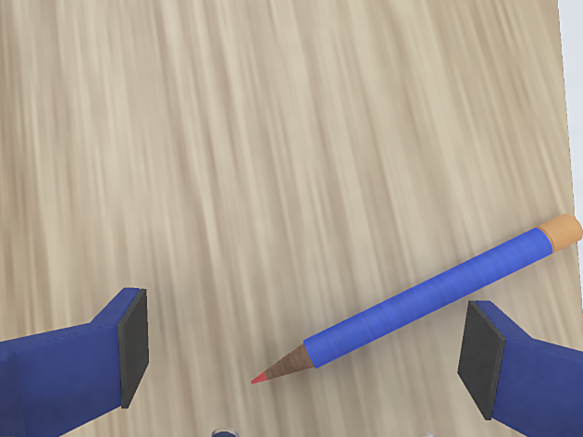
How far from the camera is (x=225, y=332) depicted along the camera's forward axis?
0.184 meters

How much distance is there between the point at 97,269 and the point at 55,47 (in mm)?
100

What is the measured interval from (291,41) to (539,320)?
0.468 ft

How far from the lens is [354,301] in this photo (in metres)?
0.183

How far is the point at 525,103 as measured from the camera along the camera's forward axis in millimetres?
193

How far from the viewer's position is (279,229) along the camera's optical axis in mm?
190

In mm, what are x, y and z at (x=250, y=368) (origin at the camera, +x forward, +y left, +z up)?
(181, 15, -55)

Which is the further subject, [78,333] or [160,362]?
[160,362]

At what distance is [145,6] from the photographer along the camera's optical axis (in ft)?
0.701

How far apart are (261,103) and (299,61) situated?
0.023 m

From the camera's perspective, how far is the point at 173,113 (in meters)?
0.203

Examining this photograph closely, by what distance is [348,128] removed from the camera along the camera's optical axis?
0.196 metres

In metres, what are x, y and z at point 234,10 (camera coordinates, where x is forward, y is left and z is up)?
(0.210, 0.024, 0.088)

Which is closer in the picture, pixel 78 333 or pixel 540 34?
pixel 78 333

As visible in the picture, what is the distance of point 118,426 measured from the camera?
0.590 ft

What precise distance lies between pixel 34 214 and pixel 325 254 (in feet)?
0.385

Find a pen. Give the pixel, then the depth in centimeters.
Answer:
(428, 296), 17.1 centimeters
